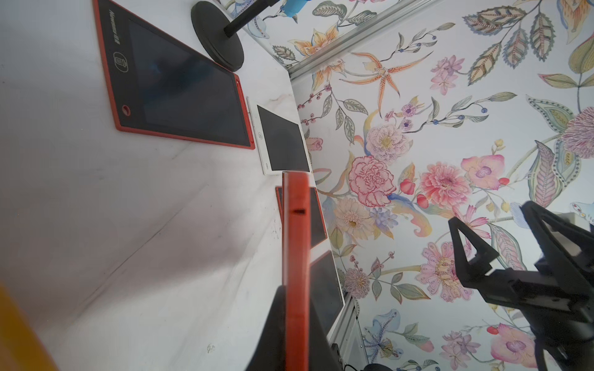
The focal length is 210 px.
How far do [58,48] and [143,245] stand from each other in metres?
0.176

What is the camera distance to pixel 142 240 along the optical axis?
0.198 m

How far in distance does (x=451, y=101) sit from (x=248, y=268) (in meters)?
0.639

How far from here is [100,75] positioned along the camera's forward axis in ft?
0.659

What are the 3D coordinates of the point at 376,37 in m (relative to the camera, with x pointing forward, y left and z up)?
(0.643, -0.253, 0.415)

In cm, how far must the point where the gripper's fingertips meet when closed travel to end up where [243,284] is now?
22.8

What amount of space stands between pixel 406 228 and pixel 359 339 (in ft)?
1.152

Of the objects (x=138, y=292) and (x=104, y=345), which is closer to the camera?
(x=104, y=345)

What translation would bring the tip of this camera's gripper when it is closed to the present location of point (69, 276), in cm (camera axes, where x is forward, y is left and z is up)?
(5.7, 16.5, -1.5)

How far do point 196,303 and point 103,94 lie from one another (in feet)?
0.723

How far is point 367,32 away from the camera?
0.640 metres

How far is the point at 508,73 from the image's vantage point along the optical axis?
0.509m

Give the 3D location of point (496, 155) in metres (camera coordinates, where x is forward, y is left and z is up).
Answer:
(0.520, -0.506, 0.061)

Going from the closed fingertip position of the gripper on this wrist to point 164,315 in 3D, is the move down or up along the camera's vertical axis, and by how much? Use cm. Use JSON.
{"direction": "down", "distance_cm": 7.1}

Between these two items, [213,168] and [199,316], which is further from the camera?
[213,168]

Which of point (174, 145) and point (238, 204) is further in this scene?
point (238, 204)

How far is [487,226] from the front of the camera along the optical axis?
0.528 meters

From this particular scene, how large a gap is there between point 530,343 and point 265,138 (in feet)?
2.527

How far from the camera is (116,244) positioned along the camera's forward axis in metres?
0.180

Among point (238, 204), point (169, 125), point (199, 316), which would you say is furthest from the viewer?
point (238, 204)

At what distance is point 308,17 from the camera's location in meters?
0.560

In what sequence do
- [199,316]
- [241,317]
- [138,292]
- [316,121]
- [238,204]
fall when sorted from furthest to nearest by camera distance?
[316,121], [238,204], [241,317], [199,316], [138,292]

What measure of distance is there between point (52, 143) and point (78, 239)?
7.3 centimetres

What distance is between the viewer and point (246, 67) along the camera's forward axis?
0.452 meters

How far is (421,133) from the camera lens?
0.591 metres

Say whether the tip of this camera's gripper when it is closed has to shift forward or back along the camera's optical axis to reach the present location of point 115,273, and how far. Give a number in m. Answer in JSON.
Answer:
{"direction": "forward", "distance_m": 0.080}

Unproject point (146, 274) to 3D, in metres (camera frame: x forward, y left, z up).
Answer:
(0.195, 0.138, -0.082)
